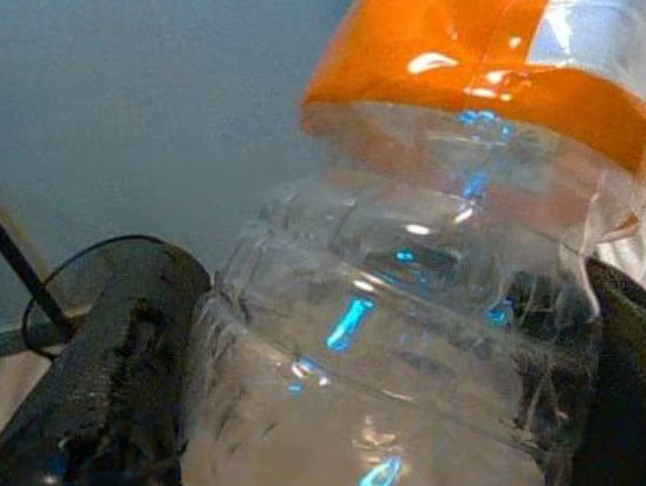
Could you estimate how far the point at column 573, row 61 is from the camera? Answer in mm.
Looks like 66 millimeters.

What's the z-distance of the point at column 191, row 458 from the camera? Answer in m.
The camera is 0.075 meters from the point at column 191, row 458.

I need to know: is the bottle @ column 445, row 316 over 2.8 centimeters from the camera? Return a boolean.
true

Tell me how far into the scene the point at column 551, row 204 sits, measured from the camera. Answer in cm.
Its depth is about 6.9 centimeters.

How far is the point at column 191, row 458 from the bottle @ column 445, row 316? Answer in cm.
Around 3.3 centimeters, point to point.

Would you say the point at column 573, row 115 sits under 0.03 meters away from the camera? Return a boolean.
false

